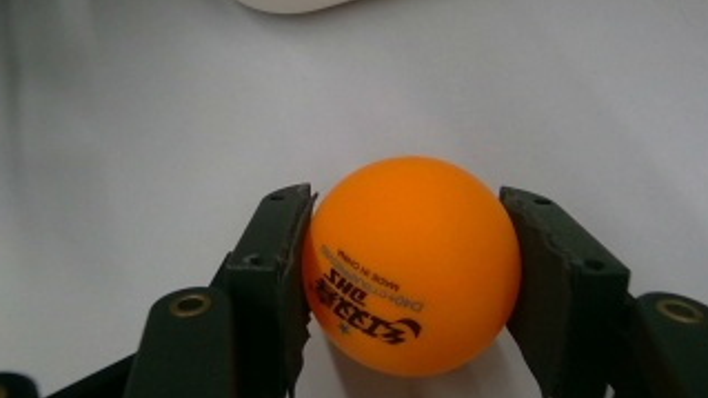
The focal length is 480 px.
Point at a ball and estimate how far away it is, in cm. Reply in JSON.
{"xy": [411, 254], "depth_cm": 6.2}
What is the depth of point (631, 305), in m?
0.066
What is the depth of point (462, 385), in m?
0.111
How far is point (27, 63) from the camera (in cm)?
16.5
